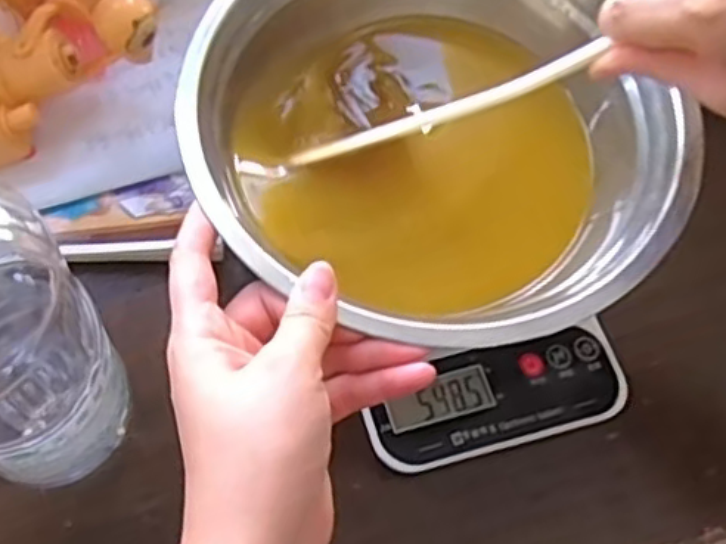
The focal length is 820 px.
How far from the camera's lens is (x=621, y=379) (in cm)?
44.8

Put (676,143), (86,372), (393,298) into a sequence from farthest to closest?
(393,298) → (676,143) → (86,372)

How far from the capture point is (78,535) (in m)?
0.403

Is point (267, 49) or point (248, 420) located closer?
point (248, 420)

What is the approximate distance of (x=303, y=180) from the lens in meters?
0.403

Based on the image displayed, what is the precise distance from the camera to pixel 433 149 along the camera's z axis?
453 millimetres

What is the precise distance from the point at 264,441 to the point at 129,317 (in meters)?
0.182

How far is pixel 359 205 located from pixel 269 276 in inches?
3.89

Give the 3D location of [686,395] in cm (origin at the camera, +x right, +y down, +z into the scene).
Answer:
(17.0, 6.5, 47.7)

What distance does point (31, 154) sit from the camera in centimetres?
44.7

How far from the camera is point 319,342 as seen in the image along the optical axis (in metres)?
0.318

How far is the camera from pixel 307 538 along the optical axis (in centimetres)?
29.2

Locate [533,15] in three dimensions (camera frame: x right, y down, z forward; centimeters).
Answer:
(9.0, -13.9, 45.7)

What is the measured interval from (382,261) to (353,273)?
2.4cm

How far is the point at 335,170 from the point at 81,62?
16.1 centimetres

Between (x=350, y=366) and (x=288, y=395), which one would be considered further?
(x=350, y=366)

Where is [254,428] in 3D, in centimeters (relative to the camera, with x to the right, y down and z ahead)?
(-3.9, 5.5, 28.7)

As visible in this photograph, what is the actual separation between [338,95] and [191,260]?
0.567 ft

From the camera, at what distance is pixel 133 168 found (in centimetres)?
45.7

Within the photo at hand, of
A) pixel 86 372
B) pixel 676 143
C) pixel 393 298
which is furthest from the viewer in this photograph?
pixel 393 298

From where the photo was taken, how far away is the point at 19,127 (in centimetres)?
42.2

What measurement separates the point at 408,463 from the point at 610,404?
107 mm

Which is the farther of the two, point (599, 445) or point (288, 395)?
point (599, 445)
